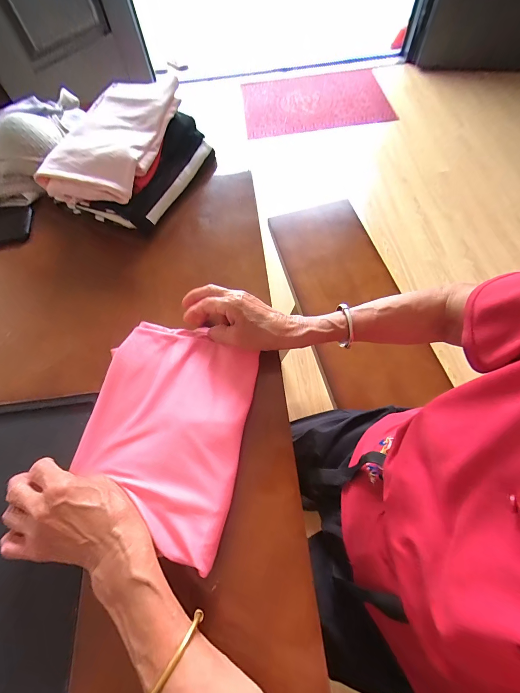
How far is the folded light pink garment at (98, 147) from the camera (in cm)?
47.0
